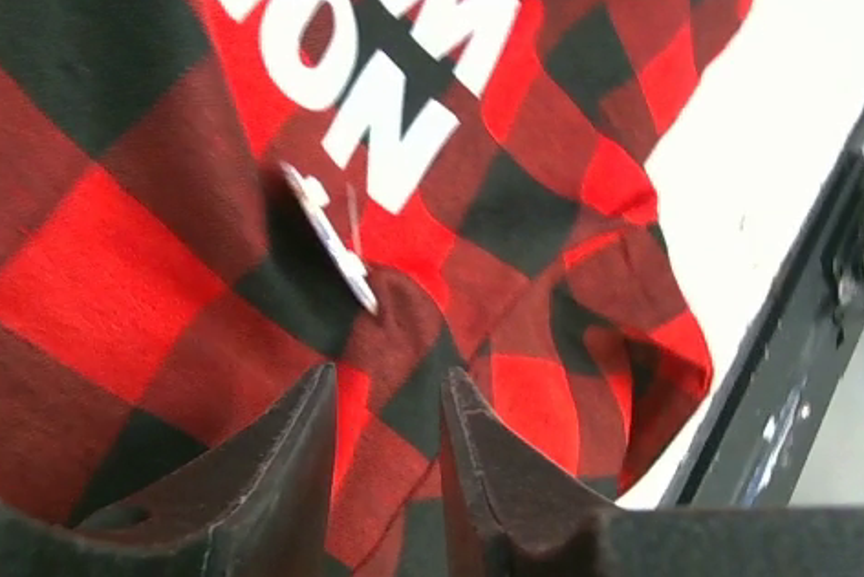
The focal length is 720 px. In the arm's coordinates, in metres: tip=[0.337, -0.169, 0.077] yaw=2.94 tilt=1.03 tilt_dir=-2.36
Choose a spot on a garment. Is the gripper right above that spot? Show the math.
Garment: at (85, 44)
Spot straight below the gripper: (299, 362)
Offset right in the image ≈ -0.045 m
Offset up in the image ≈ 0.068 m
Image right, in the arm's axes = (cos(yaw), sin(yaw)) = (cos(2.94), sin(2.94)) = (-0.980, 0.200)
Image up, in the arm's axes = (-sin(yaw), cos(yaw)) = (-0.200, -0.980)
Move = offset right × image right + offset up × image up = -0.045 × (-0.980, 0.200) + 0.068 × (-0.200, -0.980) = (0.030, -0.076) m
New position = tip + move = (0.337, -0.169) + (0.030, -0.076) = (0.367, -0.245) m
Length of the move = √(0.030² + (-0.076)²) = 0.082 m
Lined up (within 0.02 m)? 0.082 ≥ 0.02, so no
